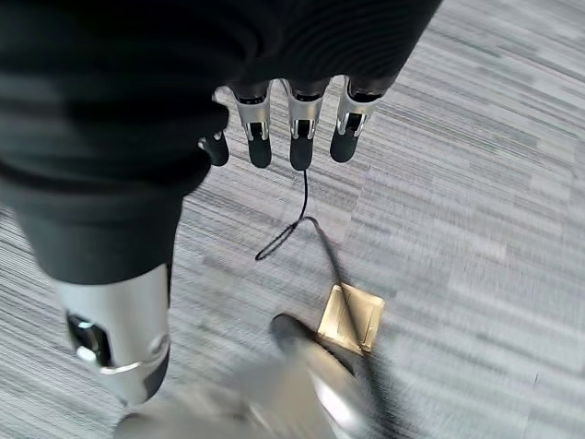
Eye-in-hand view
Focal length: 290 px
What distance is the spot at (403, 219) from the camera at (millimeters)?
647 mm
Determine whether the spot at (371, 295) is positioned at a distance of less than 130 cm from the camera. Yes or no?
Yes
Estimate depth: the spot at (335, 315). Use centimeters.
58.2 cm
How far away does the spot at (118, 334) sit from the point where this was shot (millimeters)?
64 mm
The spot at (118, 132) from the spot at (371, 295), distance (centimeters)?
60.8 cm
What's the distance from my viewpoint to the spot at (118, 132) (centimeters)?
4.6 cm
